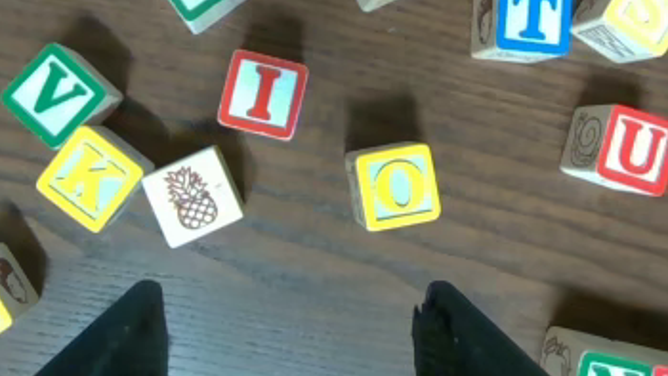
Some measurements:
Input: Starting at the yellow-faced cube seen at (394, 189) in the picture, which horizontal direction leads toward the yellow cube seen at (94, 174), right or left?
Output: left
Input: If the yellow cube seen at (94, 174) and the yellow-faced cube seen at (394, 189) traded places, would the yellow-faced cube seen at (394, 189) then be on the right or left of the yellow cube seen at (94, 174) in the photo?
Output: left
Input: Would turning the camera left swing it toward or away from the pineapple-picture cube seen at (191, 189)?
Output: toward
